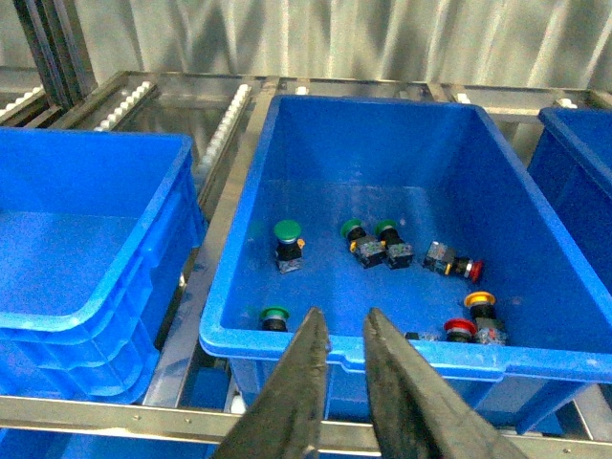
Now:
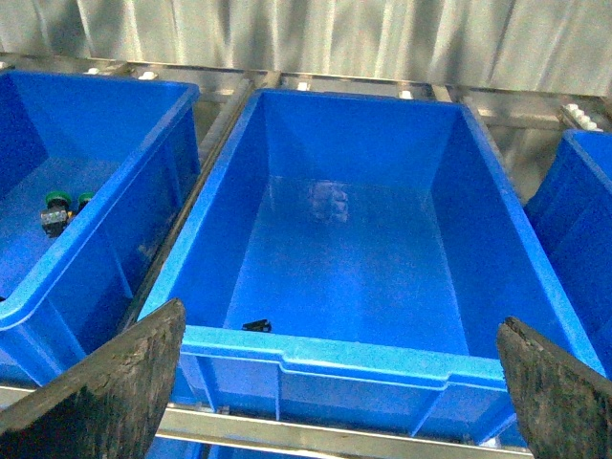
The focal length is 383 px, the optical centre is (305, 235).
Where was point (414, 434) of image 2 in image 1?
hidden
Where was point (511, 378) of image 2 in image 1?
on the gripper
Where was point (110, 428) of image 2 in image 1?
on the gripper
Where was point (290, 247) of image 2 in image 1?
hidden
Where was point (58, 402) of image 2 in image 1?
on the gripper
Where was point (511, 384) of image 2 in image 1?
on the gripper
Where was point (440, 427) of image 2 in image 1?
hidden
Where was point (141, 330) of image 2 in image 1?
on the gripper
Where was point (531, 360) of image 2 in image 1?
on the gripper
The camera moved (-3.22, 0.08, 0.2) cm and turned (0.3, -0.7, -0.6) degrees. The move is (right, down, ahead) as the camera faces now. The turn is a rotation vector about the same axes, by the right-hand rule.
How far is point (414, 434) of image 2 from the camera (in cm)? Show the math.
Same point in image 1: hidden, so can't triangulate
Estimated depth ≈ 37.5 cm
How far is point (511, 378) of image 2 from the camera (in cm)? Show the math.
Same point in image 1: it moves with the camera, so can't triangulate
Estimated depth ≈ 9.4 cm
